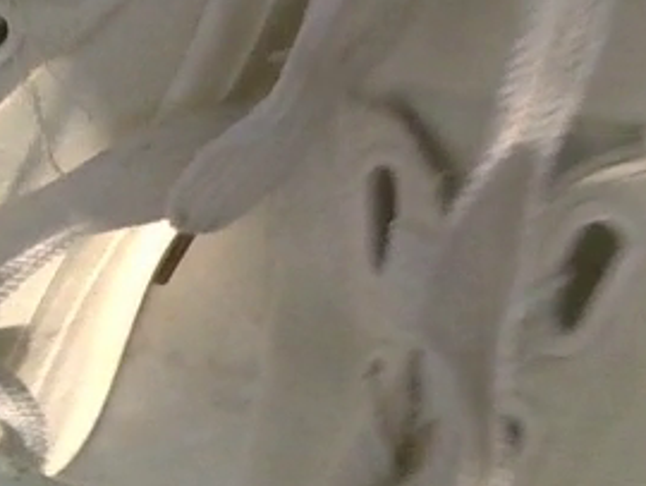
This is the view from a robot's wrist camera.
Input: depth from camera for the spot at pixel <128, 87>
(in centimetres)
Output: 18.1 centimetres
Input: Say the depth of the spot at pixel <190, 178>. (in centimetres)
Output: 17.2 centimetres
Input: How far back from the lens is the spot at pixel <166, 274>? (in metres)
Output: 0.246 metres
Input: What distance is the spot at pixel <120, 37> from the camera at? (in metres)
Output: 0.175 metres
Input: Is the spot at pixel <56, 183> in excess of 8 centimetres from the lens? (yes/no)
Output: yes
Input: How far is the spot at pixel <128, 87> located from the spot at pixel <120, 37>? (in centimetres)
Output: 1.0 centimetres
